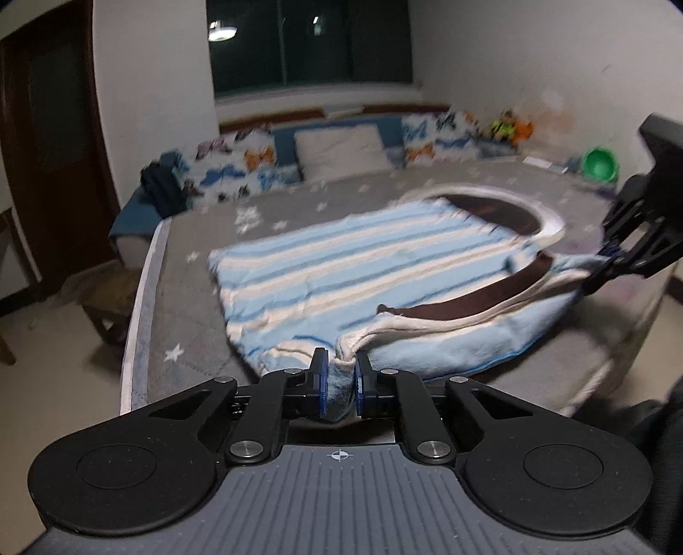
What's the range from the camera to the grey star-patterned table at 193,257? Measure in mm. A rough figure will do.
Close to 460 millimeters.
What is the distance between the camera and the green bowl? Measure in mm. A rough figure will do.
It's about 1445 millimeters away.
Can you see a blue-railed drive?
no
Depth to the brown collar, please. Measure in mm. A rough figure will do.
It's roughly 238 millimeters from the lens.
